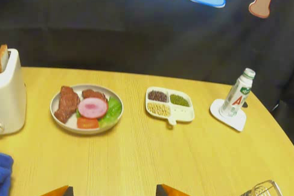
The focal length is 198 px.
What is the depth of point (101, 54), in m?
0.720
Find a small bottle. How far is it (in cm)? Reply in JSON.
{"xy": [237, 93], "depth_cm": 58.3}
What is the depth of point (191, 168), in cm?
45.1
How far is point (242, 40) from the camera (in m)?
0.689
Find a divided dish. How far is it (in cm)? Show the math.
Position in the image: (169, 105)
Opposite edges: (144, 102), (193, 111)
Size in the image = sqrt((193 - 144)**2 + (111 - 102)**2) = 50 px
Real size ~ 17.2 cm
Depth = focal length * real size / size in the image = 198 * 17.2 / 50 = 68.1 cm
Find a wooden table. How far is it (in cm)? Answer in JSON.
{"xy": [139, 158], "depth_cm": 46.6}
